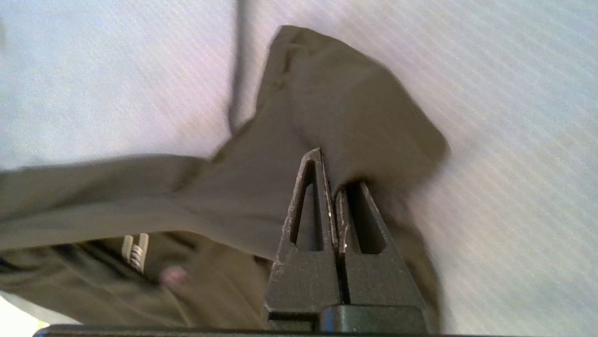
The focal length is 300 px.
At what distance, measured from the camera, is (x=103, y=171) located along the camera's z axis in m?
0.322

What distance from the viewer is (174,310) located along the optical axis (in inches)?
11.03

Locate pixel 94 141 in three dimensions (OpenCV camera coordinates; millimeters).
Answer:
(-245, -34, 357)

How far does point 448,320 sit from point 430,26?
0.226 m

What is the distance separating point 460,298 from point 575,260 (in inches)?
3.00

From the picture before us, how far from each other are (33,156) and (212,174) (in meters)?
0.298

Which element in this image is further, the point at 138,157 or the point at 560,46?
the point at 138,157

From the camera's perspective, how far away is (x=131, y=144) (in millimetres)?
335

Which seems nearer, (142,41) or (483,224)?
(483,224)

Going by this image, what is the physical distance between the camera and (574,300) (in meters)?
0.194

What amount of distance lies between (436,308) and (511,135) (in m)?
0.137

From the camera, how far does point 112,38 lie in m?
0.354

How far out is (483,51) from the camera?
220mm

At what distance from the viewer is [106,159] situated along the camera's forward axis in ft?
1.139

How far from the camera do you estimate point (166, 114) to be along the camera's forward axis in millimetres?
319

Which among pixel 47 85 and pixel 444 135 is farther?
pixel 47 85

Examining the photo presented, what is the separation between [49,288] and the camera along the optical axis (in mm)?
359

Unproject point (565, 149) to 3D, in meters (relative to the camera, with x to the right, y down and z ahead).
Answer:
(0.179, -0.013, 0.198)

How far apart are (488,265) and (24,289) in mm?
520

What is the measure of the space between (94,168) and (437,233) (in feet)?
1.158

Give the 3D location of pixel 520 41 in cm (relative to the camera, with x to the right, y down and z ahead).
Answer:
(15.7, -9.0, 21.0)
